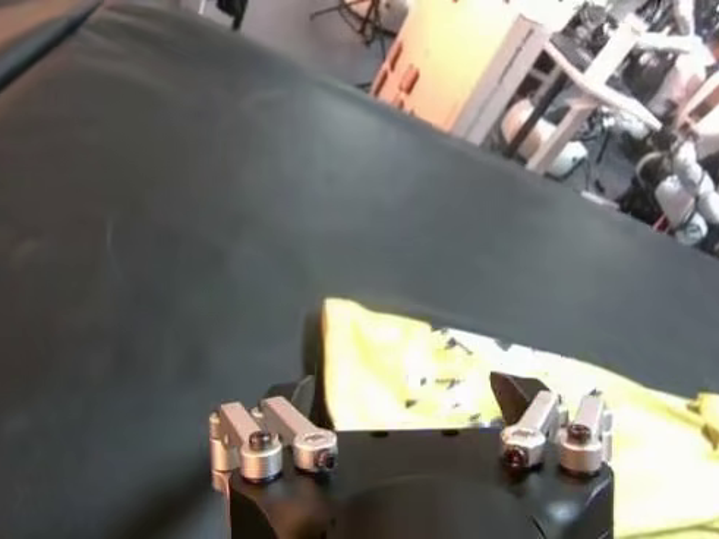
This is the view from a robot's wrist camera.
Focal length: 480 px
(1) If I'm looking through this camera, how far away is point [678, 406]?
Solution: Around 390 millimeters.
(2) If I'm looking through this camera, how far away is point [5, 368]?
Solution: Around 216 millimeters.
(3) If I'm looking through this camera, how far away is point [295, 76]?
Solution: Around 530 millimeters.
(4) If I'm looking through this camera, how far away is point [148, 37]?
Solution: Around 454 millimeters.
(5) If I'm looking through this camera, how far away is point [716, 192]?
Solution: Around 1826 millimeters.
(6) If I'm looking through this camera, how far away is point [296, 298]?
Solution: Around 319 millimeters.
